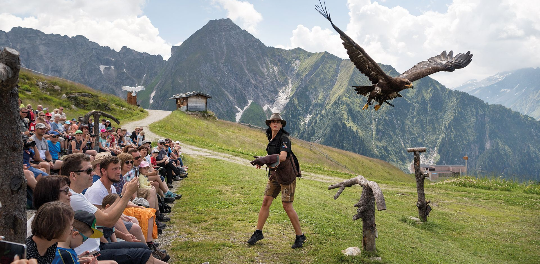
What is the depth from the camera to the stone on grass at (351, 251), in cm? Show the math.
Edge pixels: (341, 251), (361, 251)
True size across the line of sight: about 35.2 cm
Size in the image = 361 - 341 = 20 px
Focal length: about 300 px
Distance from the camera = focal length * true size / size in the image = 300 * 35.2 / 20 = 528.0 cm
